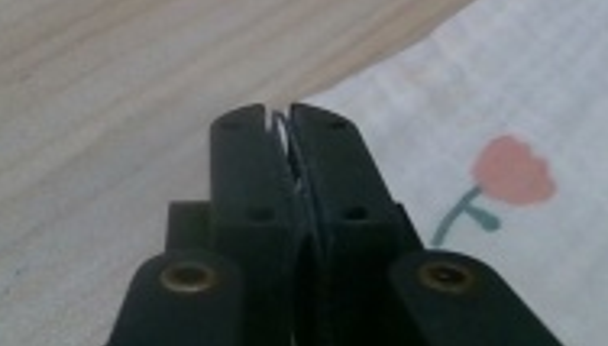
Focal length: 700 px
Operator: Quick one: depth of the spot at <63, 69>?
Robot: Roughly 4.7 inches from the viewpoint.
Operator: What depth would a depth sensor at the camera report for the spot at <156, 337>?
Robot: About 2.5 inches.
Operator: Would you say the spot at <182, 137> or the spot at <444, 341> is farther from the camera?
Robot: the spot at <182, 137>
